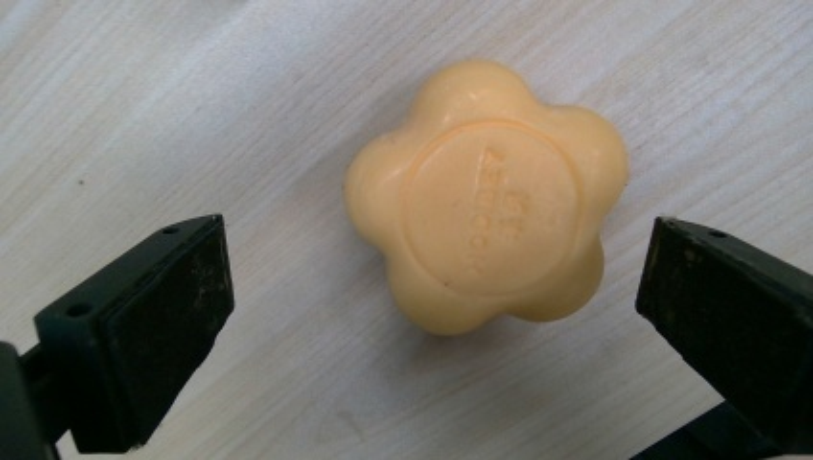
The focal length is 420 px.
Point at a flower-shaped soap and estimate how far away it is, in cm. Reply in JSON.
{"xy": [484, 188], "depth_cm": 8.7}
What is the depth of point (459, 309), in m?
0.094
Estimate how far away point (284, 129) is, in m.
0.124
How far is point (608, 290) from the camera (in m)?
0.130
